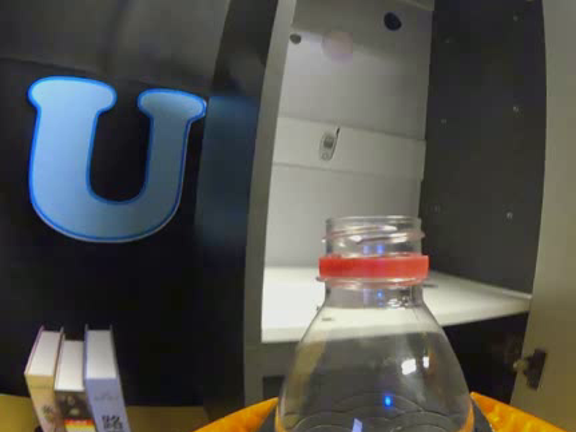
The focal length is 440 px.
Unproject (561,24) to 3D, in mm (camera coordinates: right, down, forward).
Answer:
(345, -285, 418)

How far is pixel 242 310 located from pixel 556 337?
0.379 metres

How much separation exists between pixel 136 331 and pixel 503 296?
0.636 meters

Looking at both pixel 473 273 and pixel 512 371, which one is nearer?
pixel 512 371

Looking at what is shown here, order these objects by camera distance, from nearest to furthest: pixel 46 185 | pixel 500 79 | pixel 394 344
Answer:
pixel 394 344, pixel 500 79, pixel 46 185

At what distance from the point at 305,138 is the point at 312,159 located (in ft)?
0.128

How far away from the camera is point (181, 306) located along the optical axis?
2.568ft

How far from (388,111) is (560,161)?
32.5 centimetres

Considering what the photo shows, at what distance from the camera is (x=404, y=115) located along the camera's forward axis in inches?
27.62

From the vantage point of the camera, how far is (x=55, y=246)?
684 millimetres

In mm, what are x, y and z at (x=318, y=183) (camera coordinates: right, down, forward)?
(47, -56, 661)

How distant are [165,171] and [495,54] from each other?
60.2cm

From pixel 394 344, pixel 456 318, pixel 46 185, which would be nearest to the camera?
pixel 394 344

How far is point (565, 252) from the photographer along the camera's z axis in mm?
427

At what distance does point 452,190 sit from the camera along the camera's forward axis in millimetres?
648

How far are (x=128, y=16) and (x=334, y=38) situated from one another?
1.341ft

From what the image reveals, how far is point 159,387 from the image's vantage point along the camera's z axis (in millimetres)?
776

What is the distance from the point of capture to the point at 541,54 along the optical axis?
0.460 m

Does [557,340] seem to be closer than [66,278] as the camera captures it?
Yes

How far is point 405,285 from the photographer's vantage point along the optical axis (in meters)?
0.097

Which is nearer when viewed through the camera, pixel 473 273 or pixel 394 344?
pixel 394 344

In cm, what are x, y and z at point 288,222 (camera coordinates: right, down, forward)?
(-0.1, 1.2, 65.4)

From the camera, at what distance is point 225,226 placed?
39.3cm
